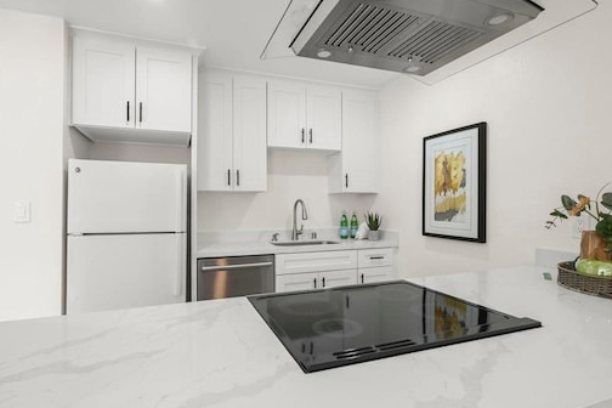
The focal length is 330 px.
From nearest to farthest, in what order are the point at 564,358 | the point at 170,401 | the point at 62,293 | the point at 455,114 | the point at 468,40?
the point at 170,401 < the point at 564,358 < the point at 468,40 < the point at 62,293 < the point at 455,114

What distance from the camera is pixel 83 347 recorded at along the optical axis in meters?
0.72

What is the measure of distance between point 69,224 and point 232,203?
4.40ft

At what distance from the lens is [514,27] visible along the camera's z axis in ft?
3.37

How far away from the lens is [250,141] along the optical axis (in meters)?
2.87

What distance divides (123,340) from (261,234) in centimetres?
238

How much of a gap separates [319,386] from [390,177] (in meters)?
2.76

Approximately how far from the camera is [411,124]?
291 cm

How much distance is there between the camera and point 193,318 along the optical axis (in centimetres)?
92

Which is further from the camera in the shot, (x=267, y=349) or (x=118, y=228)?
(x=118, y=228)

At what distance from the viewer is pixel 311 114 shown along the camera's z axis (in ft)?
10.2

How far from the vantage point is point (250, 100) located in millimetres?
2881

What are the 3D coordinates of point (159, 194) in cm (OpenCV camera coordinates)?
(-98, -6, 217)

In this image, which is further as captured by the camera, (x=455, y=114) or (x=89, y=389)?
(x=455, y=114)

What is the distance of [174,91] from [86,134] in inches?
28.8

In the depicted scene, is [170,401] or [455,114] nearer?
[170,401]

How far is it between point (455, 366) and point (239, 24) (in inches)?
88.7

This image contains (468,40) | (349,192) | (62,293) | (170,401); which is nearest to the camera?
(170,401)

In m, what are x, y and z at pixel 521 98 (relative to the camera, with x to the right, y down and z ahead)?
(1.26, -0.61, 2.00)

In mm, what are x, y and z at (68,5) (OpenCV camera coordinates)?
(-1398, -1164, 1919)

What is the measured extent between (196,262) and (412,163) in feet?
6.43

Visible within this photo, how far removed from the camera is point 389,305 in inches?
43.5

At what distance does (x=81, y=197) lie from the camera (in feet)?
6.54
